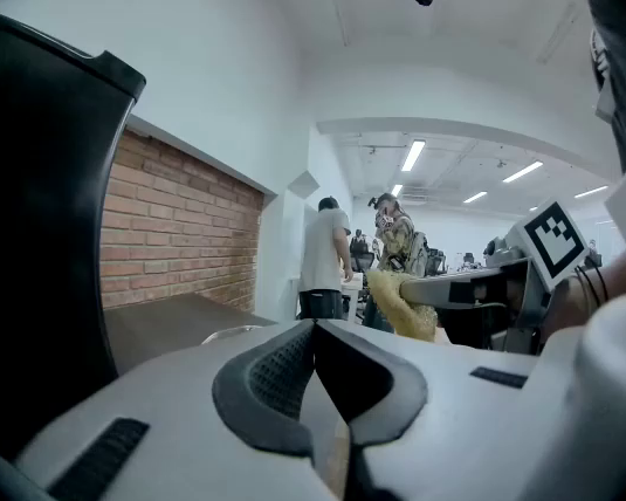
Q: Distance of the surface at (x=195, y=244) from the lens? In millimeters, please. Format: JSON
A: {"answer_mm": 828}
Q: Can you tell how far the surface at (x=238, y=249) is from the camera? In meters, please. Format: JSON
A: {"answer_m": 1.160}
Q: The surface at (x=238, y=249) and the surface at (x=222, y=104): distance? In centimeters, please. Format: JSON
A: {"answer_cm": 87.8}
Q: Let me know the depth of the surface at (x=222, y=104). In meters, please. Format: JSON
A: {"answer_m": 0.637}
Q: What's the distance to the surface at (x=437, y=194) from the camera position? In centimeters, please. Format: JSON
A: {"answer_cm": 440.6}
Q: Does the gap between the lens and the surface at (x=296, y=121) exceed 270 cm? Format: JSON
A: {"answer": false}
